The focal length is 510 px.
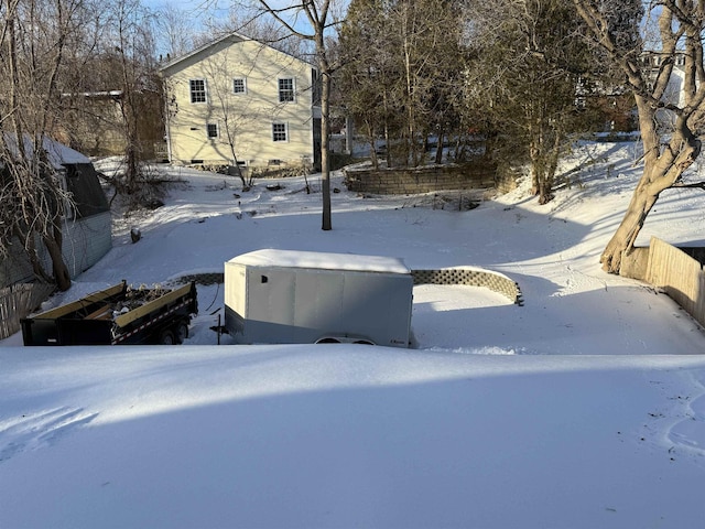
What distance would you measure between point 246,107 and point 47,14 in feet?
65.7

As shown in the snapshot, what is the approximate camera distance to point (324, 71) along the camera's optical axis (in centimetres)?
1812

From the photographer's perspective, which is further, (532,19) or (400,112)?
(400,112)

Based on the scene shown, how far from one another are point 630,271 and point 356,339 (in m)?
8.75

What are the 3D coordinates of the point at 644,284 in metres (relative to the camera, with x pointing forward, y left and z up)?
(12.83, -7.42, -0.52)

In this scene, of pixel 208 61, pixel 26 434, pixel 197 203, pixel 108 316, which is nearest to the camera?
pixel 26 434

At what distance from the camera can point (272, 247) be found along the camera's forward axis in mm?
16938

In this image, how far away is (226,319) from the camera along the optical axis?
32.7ft

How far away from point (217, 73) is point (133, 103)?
525 cm

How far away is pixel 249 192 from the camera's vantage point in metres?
26.6

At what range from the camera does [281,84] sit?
3127 centimetres

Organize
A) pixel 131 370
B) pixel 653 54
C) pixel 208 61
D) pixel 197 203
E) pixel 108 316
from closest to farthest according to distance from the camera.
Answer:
pixel 131 370 < pixel 108 316 < pixel 653 54 < pixel 197 203 < pixel 208 61

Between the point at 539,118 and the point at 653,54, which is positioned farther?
the point at 539,118

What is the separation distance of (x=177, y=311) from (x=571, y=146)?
18.0m

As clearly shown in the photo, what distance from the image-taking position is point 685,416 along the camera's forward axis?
4180 millimetres

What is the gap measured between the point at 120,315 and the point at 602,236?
14.7 m

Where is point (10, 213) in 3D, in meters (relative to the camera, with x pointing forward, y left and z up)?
(11.45, 7.74, 1.16)

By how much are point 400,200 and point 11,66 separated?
1751 centimetres

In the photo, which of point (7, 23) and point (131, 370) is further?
point (7, 23)

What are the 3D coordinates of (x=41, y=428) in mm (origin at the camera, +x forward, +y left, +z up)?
(4020, 2474, -1301)

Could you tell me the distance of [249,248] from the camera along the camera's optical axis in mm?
17016

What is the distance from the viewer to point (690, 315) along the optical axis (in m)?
10.8

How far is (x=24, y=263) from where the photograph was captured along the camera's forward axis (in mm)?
13367
